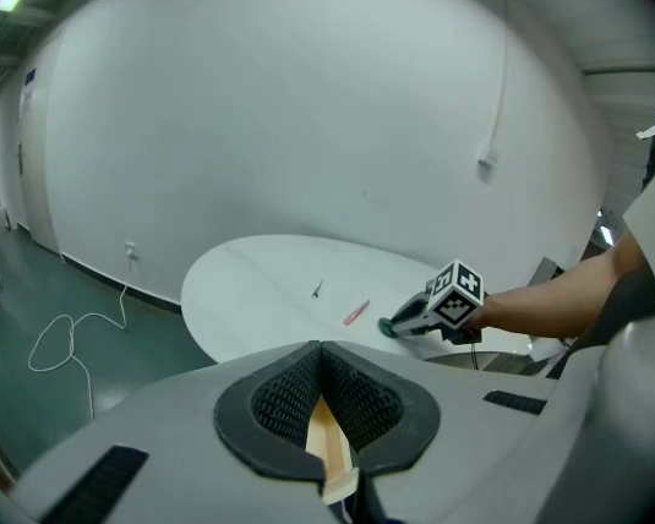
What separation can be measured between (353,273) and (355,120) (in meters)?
0.568

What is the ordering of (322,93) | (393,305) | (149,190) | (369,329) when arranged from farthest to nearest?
(149,190), (322,93), (393,305), (369,329)

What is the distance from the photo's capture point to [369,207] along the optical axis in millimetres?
748

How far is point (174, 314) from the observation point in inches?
39.26

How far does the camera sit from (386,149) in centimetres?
64.2

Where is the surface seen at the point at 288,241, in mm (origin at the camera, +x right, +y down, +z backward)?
(-141, -72, -651)

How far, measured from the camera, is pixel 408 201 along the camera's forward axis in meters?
0.741

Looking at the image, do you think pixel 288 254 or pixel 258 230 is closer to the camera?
pixel 288 254

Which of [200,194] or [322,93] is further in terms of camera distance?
[200,194]

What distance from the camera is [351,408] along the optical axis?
0.074m

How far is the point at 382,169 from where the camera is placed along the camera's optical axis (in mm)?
678

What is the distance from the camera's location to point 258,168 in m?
0.653

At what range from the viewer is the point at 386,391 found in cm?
5.8

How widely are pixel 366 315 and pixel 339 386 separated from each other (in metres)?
0.358

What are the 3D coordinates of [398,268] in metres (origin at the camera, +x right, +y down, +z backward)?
(0.278, 0.028, -0.707)

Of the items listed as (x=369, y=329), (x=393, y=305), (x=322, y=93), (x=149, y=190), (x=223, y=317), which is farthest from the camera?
(x=149, y=190)

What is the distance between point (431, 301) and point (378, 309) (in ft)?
0.582

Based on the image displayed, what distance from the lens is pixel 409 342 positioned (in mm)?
380

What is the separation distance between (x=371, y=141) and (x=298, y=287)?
60.7 centimetres

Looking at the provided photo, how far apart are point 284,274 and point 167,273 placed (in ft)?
2.952

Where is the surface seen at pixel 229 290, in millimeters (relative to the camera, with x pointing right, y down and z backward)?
(-209, 64, -366)

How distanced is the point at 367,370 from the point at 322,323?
12.11 inches

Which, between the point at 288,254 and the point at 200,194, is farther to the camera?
the point at 200,194
